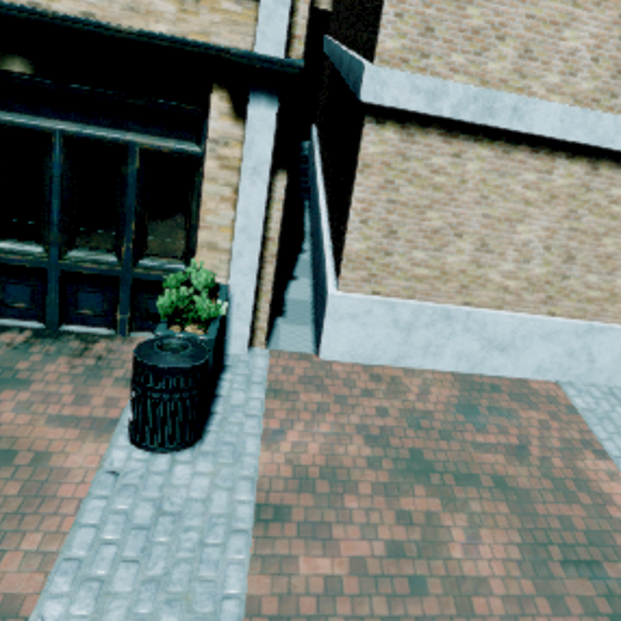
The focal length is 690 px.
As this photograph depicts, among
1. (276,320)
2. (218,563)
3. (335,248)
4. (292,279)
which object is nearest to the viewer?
(218,563)

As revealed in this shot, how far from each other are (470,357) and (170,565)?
4649 millimetres

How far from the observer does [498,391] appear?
840 centimetres

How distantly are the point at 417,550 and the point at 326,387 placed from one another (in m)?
2.68

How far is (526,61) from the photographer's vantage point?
7391 mm

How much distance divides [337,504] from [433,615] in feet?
4.48

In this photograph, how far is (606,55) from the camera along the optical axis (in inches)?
289

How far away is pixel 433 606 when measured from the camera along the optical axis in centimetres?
514

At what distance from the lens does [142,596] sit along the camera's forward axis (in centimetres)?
509

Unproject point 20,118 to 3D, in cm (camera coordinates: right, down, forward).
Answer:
(-284, -200, 784)

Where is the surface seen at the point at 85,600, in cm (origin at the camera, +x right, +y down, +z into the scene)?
(-137, 187, 504)

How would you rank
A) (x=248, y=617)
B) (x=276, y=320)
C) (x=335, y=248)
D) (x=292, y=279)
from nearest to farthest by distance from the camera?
(x=248, y=617) < (x=335, y=248) < (x=276, y=320) < (x=292, y=279)

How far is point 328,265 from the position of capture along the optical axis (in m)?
9.29

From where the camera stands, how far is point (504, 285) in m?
8.43

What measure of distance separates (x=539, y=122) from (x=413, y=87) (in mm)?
1519

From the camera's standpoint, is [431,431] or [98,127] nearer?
[431,431]

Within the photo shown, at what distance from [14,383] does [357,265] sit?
365 cm

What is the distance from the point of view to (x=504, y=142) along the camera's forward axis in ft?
25.4

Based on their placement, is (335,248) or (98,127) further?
(335,248)

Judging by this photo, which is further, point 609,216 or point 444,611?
point 609,216

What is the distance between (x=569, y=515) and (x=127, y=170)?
19.1ft

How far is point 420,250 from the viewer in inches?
325

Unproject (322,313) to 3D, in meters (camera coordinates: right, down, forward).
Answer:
(0.23, 0.03, 8.92)
